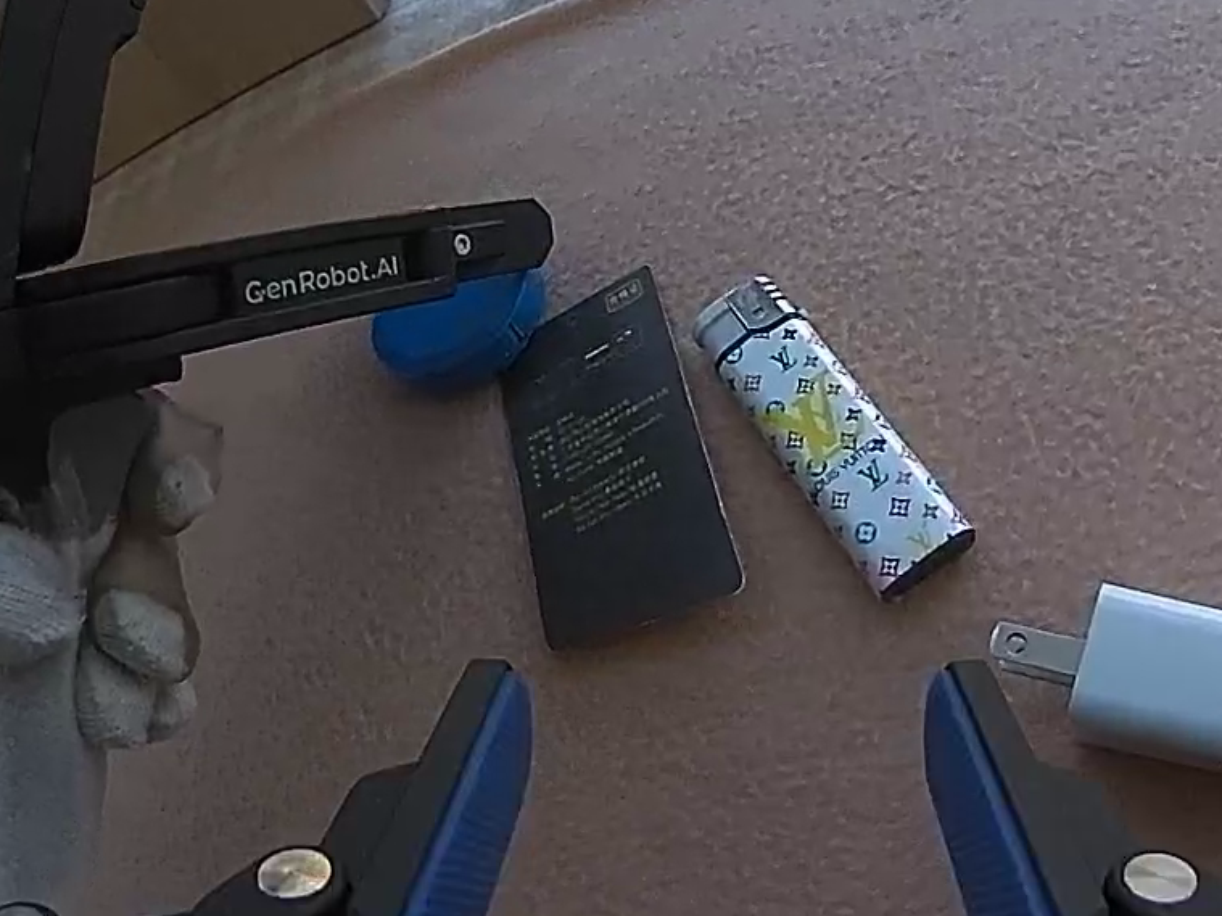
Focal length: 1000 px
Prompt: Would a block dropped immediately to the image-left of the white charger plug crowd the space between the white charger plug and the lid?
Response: Yes

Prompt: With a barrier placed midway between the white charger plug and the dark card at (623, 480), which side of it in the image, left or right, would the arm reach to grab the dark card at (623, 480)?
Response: Left

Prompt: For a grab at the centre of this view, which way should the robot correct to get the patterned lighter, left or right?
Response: Right

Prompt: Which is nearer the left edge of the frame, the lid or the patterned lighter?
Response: The lid

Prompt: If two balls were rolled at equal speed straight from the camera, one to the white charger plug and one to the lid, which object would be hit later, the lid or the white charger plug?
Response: The lid

